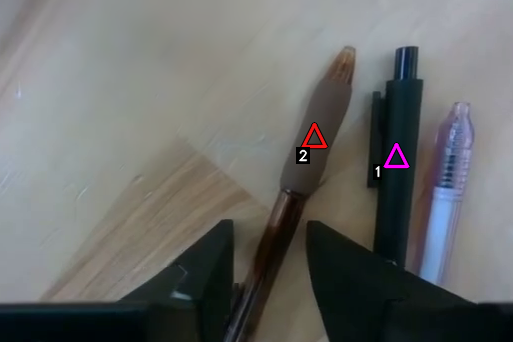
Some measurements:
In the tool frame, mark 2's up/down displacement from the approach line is 0.036 m up.
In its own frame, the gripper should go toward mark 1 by 0.032 m right and 0.031 m up.
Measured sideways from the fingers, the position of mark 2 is 0.010 m right.
